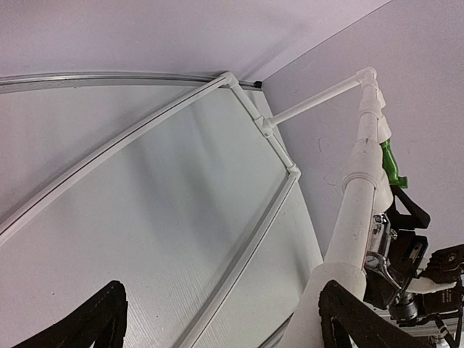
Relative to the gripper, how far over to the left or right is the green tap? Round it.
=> 23 centimeters to the right or so.
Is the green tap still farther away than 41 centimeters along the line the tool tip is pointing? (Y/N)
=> N
